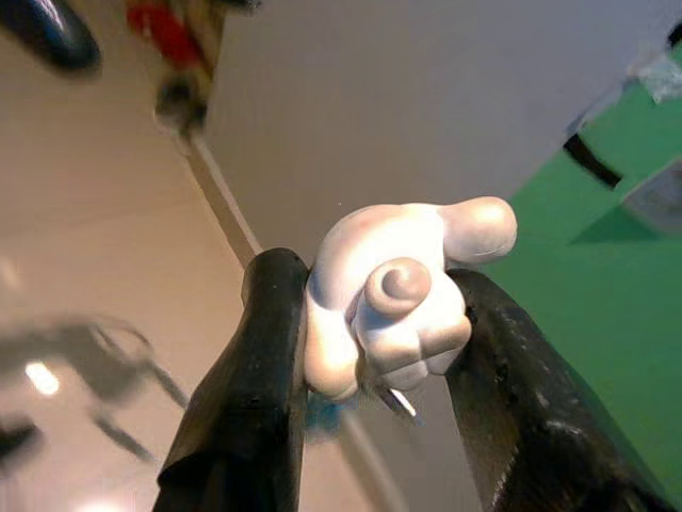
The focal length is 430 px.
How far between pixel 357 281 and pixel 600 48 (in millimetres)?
413

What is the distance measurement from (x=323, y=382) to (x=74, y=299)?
0.96 m

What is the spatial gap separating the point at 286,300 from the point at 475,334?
0.04 metres

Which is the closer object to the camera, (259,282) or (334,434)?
(259,282)

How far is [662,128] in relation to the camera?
353 mm

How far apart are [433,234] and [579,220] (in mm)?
402

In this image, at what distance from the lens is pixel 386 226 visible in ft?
0.28

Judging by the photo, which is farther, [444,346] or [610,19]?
[610,19]

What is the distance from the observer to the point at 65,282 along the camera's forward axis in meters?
0.89

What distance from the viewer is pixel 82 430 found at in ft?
2.61

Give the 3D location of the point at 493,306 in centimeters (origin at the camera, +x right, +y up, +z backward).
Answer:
(2.8, -1.0, -7.9)

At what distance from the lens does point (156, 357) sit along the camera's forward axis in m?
0.88

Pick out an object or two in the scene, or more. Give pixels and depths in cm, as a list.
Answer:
- keys [389,300]: 7.6 cm

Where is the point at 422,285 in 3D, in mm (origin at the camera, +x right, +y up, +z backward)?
(14, -6, -75)

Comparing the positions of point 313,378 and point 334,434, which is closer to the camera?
point 313,378

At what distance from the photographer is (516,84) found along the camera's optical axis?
447 mm

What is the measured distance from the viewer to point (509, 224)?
8.2 cm

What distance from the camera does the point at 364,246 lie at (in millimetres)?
83
